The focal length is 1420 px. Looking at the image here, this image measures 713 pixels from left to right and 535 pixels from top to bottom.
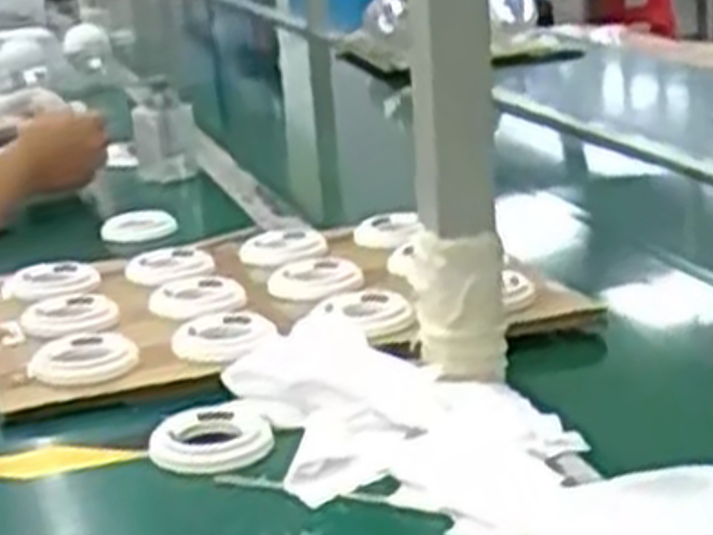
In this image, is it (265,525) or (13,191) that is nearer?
(265,525)

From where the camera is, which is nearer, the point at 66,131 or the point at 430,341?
the point at 430,341

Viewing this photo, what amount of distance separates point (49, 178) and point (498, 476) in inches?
37.26

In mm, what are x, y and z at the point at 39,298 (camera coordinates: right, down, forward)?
(-260, 25, 1152)

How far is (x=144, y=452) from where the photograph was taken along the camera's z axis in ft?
2.867

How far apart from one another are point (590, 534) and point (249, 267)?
57.6 cm

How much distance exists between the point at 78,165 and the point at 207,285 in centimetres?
48.8

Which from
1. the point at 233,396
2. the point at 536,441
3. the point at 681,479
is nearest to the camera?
the point at 681,479

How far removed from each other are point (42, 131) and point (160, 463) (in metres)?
0.863

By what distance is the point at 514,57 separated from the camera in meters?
2.858

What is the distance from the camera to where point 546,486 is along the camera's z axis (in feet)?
2.580

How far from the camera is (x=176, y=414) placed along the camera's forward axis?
35.69 inches

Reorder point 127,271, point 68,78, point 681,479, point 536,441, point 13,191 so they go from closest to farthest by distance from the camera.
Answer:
point 681,479 < point 536,441 < point 127,271 < point 13,191 < point 68,78

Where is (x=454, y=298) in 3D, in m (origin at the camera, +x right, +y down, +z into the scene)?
(0.063, 0.020, 0.919)

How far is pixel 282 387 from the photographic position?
0.910 m

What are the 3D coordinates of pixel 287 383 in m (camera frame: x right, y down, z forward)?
(-0.044, 0.074, 0.910)

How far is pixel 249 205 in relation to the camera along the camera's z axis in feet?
5.265

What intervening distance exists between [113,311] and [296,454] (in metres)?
0.348

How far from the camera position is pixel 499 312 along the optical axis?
0.942 metres

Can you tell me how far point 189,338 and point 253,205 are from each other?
593 mm

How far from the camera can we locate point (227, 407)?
35.79 inches

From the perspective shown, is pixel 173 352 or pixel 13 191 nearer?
pixel 173 352

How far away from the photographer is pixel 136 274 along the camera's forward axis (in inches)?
49.03
